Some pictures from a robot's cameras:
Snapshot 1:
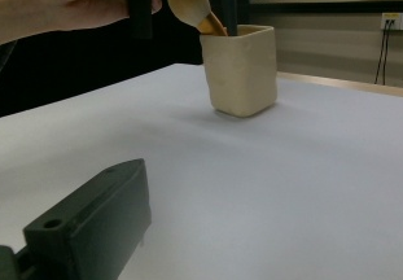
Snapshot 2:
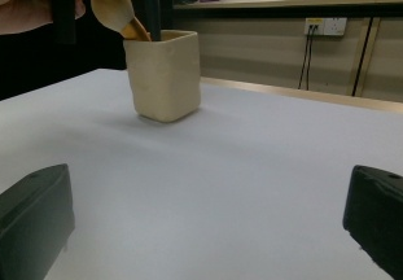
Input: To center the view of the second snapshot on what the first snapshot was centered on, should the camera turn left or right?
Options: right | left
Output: left
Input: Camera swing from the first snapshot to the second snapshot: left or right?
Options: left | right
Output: right
